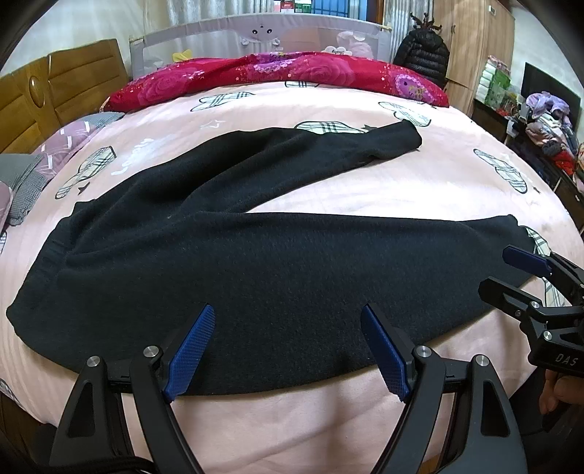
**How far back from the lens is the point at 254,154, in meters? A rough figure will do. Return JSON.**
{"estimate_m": 0.31}

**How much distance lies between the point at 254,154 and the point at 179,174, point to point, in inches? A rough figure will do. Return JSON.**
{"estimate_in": 4}

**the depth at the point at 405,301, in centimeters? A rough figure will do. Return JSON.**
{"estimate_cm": 18}

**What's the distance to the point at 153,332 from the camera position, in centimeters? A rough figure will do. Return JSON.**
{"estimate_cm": 16}

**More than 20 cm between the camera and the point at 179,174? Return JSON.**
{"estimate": true}

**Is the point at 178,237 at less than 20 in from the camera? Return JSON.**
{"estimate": true}

